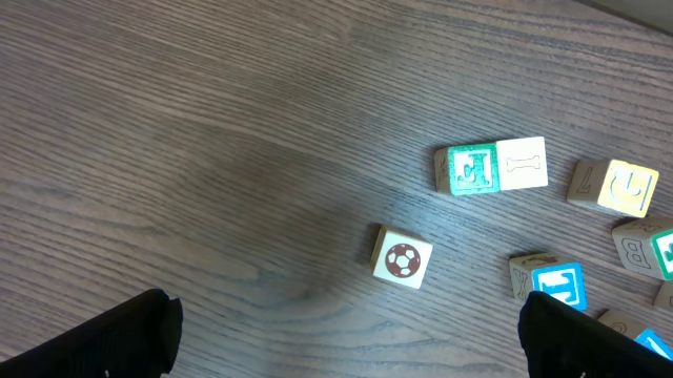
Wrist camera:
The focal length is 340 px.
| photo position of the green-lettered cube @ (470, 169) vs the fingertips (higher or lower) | higher |
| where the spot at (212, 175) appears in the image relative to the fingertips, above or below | above |
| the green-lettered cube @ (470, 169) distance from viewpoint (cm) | 21 |
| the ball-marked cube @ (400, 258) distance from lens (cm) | 21 |
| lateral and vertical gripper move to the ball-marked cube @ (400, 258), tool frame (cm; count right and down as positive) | (+4, +6) |
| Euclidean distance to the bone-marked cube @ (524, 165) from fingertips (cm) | 17 |
